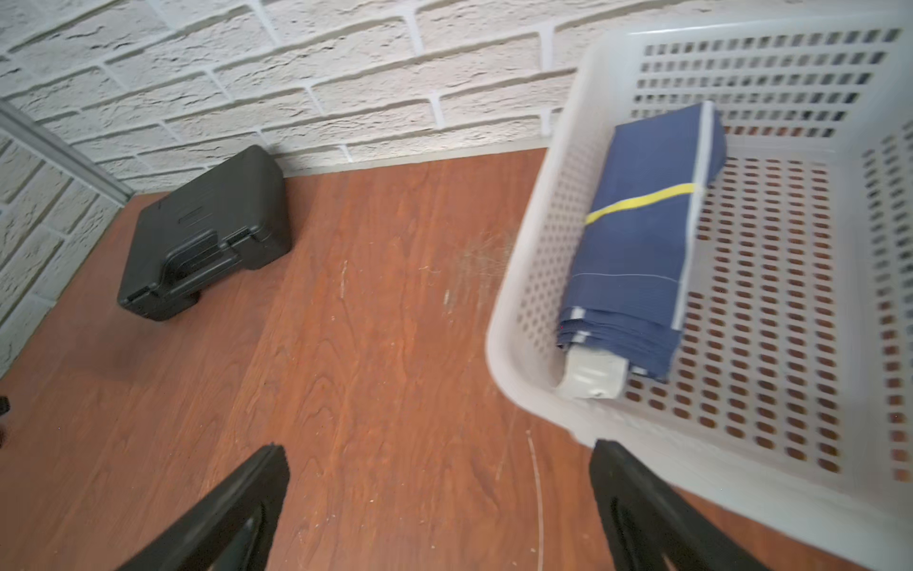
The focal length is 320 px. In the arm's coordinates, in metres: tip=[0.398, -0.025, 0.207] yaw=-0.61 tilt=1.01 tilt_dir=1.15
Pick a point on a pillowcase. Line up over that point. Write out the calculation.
Pillowcase: pixel (637, 238)
Where the gripper would land: (515, 475)
Gap right in the image: about 0.119 m
Gap up in the image: about 0.154 m
Image right, in the arm's axes = (cos(yaw), sin(yaw)) = (cos(-0.61), sin(-0.61)) = (0.820, -0.573)
Image up, in the arm's axes = (-sin(yaw), cos(yaw)) = (0.573, 0.820)
Move = gap right * image right + gap up * image up = 0.119 * (0.820, -0.573) + 0.154 * (0.573, 0.820) = (0.186, 0.058) m
Goal = tip + move = (0.398, -0.025) + (0.186, 0.058) = (0.584, 0.033) m
Length of the move = sqrt(0.186^2 + 0.058^2) = 0.195 m
Already lined up (within 0.02 m)? 0.195 >= 0.02, so no
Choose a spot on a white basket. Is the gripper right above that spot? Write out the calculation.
White basket: pixel (539, 257)
Where the gripper would land: (515, 475)
Gap right in the image: about 0.041 m
Gap up in the image: about 0.132 m
Image right, in the arm's axes = (cos(yaw), sin(yaw)) = (cos(-0.61), sin(-0.61)) = (0.820, -0.573)
Image up, in the arm's axes = (-sin(yaw), cos(yaw)) = (0.573, 0.820)
Move = gap right * image right + gap up * image up = 0.041 * (0.820, -0.573) + 0.132 * (0.573, 0.820) = (0.109, 0.085) m
Goal = tip + move = (0.398, -0.025) + (0.109, 0.085) = (0.507, 0.060) m
Length of the move = sqrt(0.109^2 + 0.085^2) = 0.138 m
Lined up (within 0.02 m)? 0.138 >= 0.02, so no
